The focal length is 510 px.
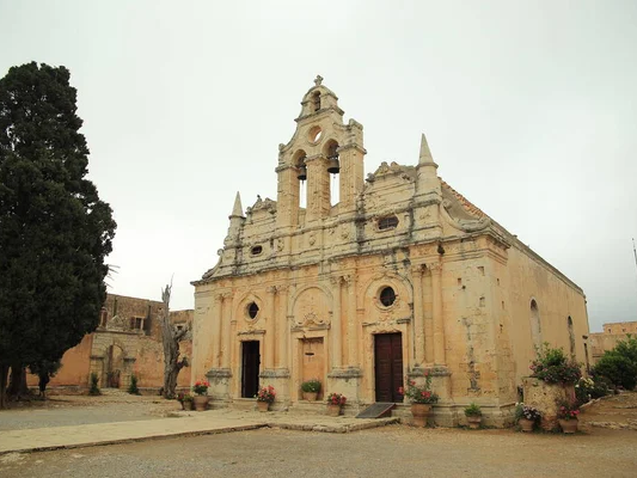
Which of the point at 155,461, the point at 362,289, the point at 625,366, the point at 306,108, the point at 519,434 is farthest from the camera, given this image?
the point at 625,366

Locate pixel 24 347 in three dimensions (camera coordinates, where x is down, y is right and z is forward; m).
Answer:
(3.98, -10.83, 18.86)

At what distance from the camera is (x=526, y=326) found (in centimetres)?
1747

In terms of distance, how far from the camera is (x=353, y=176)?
19.3m

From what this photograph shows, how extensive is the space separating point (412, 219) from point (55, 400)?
1918 centimetres

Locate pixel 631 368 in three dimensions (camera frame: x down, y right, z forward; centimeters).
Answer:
(723, 1747, 2826)

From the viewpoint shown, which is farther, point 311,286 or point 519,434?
point 311,286

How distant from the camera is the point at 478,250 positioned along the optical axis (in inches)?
612

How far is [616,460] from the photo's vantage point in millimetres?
9033

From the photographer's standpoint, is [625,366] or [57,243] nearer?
[57,243]

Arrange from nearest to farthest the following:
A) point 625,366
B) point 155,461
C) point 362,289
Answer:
point 155,461
point 362,289
point 625,366

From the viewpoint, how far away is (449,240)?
636 inches

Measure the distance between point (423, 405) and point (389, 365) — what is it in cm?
252

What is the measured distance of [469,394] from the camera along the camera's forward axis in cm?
1477

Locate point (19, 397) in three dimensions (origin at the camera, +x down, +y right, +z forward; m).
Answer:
(7.09, -13.37, 22.91)

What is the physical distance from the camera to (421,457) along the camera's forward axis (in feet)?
31.0

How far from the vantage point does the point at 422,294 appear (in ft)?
53.7

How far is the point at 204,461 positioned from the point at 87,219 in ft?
51.6

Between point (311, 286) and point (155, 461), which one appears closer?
point (155, 461)

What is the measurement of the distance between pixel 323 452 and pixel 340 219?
34.5 ft

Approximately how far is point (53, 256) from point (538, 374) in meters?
17.4

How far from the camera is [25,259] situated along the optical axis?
18.9 metres

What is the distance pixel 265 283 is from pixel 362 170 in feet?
19.8
